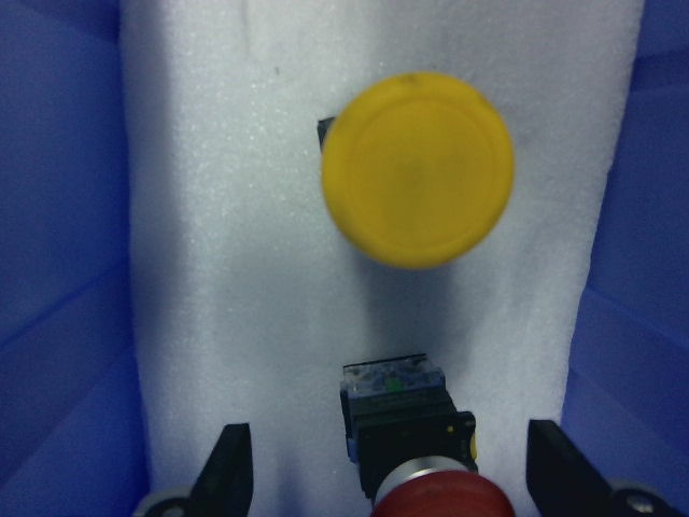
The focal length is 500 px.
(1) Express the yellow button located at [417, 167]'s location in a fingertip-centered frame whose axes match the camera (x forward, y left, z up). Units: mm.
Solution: -67, -1, 75
